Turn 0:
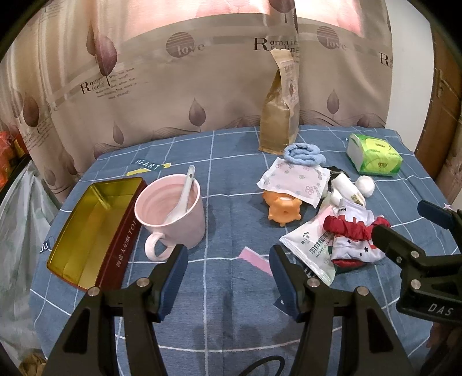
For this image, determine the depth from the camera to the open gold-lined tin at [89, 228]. 11.9 inches
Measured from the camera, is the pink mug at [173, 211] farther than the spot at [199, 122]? no
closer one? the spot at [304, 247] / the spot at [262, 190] the spot at [304, 247]
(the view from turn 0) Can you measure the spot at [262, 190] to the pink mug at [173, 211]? 6.4 inches
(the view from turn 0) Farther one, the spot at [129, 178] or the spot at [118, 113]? the spot at [118, 113]
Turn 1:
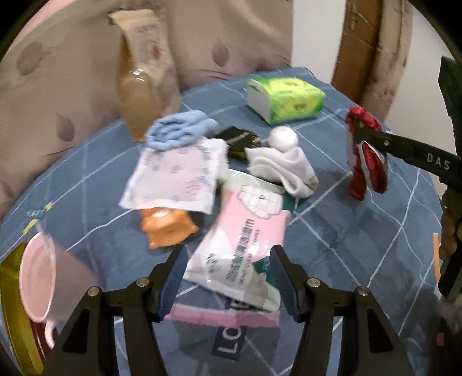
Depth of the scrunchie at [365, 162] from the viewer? 4.9 inches
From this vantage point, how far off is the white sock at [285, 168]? 6.7 inches
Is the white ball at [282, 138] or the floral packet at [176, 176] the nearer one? the floral packet
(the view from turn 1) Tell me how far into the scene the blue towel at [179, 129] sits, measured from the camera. 6.8 inches
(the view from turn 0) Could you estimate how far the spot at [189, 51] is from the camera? 13.4 inches
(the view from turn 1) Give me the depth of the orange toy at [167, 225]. 5.7 inches
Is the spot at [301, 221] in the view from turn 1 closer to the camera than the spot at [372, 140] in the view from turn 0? yes
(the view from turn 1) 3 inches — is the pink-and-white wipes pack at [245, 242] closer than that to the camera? no
